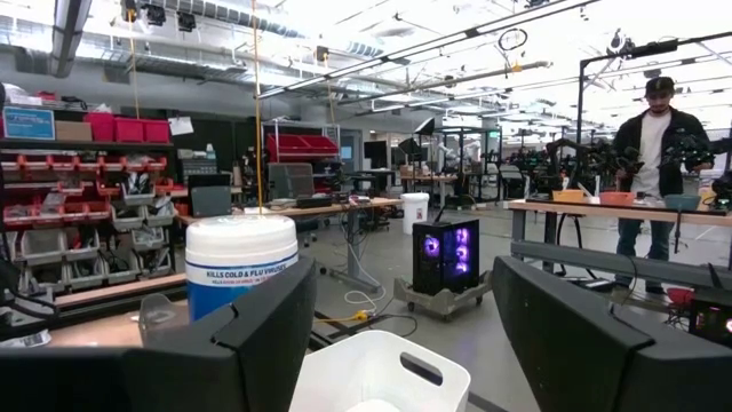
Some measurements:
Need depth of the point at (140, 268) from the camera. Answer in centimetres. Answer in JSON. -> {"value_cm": 216.2}
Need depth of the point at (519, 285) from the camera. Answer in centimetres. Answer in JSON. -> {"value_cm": 8.9}
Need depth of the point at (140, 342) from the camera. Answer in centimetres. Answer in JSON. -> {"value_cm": 58.6}
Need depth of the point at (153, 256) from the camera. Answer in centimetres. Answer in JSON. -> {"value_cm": 228.4}
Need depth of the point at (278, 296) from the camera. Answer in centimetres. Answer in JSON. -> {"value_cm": 7.7}
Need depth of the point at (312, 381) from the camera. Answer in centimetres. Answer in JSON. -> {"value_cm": 36.2}
